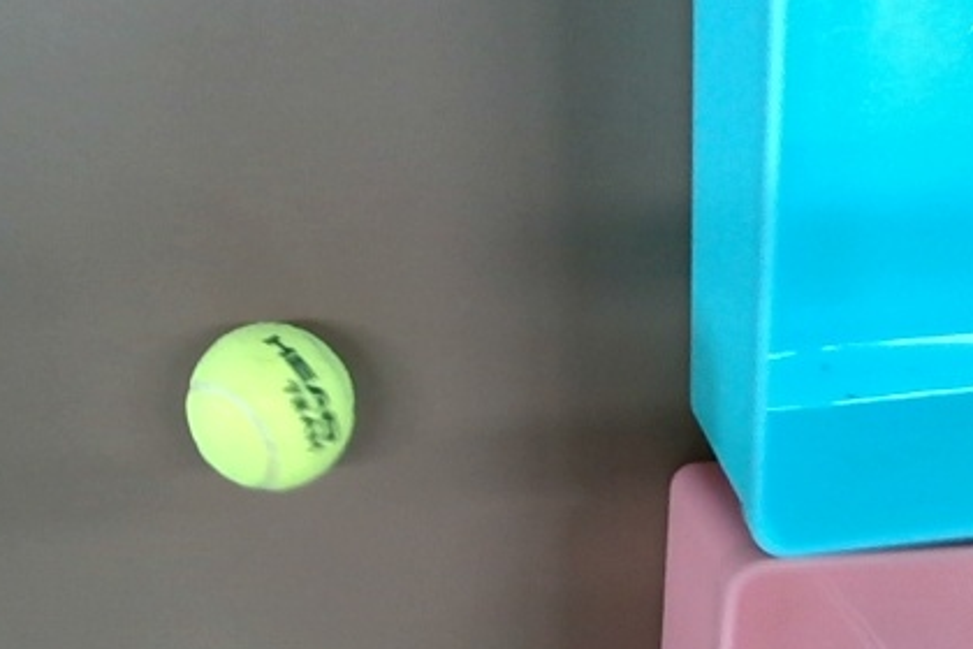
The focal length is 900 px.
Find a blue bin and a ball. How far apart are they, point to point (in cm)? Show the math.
Blue bin: pixel (906, 460), depth ≈ 35.2 cm
Ball: pixel (272, 406), depth ≈ 32.8 cm
Difference across the image ≈ 24.8 cm
Depth difference = 35.2 - 32.8 = 2.4 cm
Straight-line distance = √(difference across the image² + depth difference²) = √(24.8² + 2.4²) = 24.9 cm
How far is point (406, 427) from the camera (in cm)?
40.1
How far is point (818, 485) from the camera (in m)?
0.345
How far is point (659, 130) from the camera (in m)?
0.359
